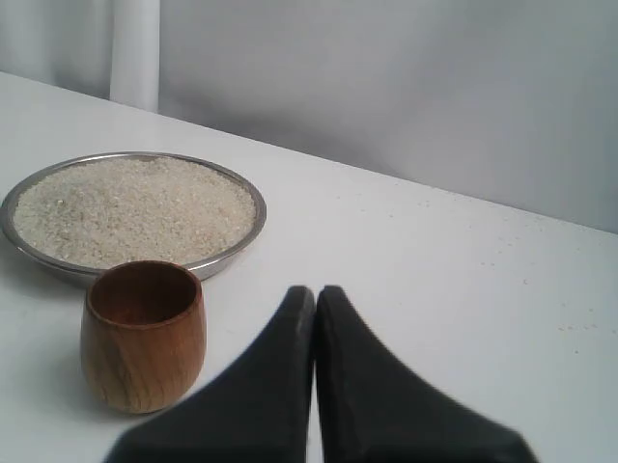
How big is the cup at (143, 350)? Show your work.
Actual size ≈ 9.4 cm
Edge pixels: (143, 260), (143, 413)
Size in the image = 413 − 260 = 153 px
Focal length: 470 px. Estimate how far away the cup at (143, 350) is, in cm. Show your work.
Depth = focal length × actual size ÷ size in the image = 470 × 9.4 ÷ 153 = 28.9 cm
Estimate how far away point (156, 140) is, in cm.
70.5
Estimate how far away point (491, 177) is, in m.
0.695
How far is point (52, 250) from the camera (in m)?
0.393
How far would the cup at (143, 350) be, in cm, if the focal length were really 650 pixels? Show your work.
Depth = focal length × actual size ÷ size in the image = 650 × 9.4 ÷ 153 = 39.9 cm
